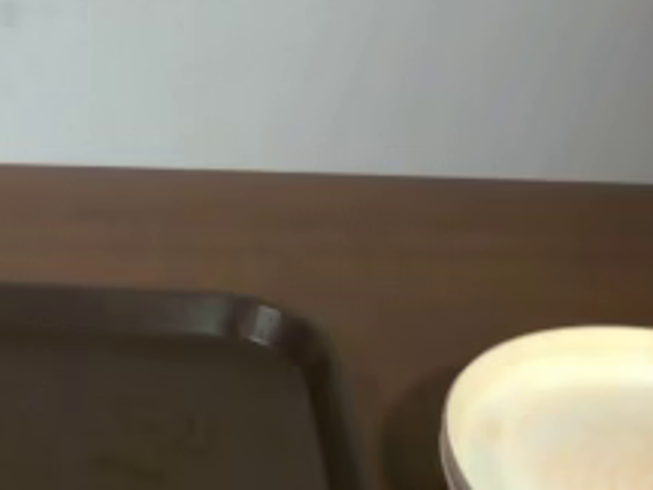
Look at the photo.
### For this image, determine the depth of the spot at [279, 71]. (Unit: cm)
Around 62.2 centimetres.

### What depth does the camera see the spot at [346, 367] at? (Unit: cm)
I'd estimate 45.3 centimetres.

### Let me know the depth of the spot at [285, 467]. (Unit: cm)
Close to 38.4 centimetres.

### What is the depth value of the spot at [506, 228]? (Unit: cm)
Somewhere near 61.3 centimetres.

